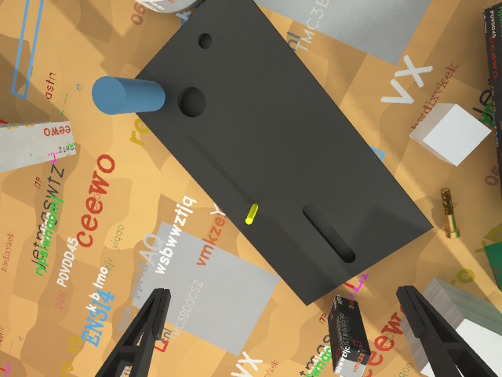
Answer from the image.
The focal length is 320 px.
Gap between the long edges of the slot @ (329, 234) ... 1.1 cm
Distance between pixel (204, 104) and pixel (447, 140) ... 16.4 cm
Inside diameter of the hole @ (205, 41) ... 1.0 cm
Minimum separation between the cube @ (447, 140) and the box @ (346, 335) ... 12.8 cm
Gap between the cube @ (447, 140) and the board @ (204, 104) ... 2.5 cm
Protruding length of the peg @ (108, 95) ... 5.3 cm
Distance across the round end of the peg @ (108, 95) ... 2.1 cm
